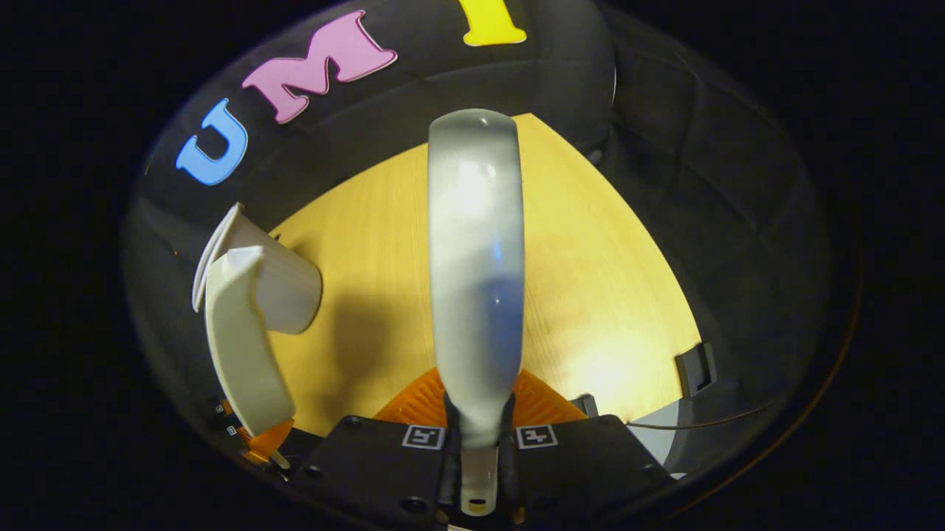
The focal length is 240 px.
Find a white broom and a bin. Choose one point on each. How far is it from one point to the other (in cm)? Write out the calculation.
White broom: pixel (475, 258), depth ≈ 8.6 cm
Bin: pixel (288, 287), depth ≈ 31.6 cm
Difference in the image plane ≈ 32.7 cm
Depth difference = 31.6 - 8.6 = 23.0 cm
Distance = sqrt(difference in the image plane^2 + depth difference^2) = sqrt(32.7^2 + 23.0^2) = 40.0 cm
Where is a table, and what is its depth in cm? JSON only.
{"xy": [590, 295], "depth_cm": 27.9}
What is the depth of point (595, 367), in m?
0.237
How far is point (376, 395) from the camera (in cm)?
28.8
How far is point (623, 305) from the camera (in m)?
0.260
